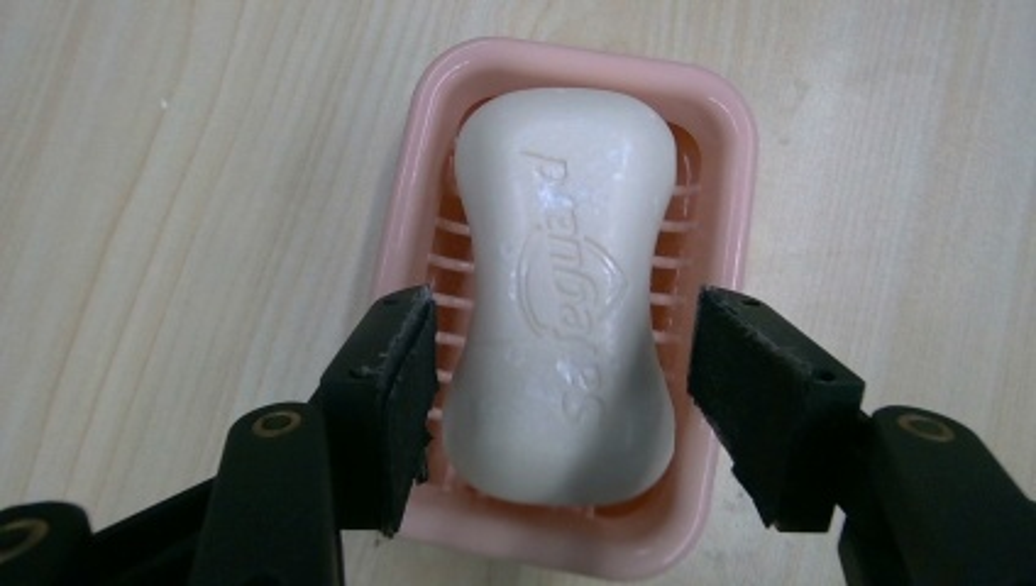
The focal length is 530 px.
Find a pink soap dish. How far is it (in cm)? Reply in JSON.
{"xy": [616, 543], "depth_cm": 11.8}
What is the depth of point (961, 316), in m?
0.150
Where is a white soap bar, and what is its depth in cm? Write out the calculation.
Position in the image: (558, 408)
Edge pixels: (558, 504), (562, 91)
Size in the image = √((562 − 558)² + (504 − 91)²) = 413 px
Physical size ≈ 8.8 cm
Depth = focal length × physical size ÷ size in the image = 530 × 8.8 ÷ 413 = 11.3 cm
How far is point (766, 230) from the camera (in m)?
0.155
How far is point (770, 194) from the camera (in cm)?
15.5
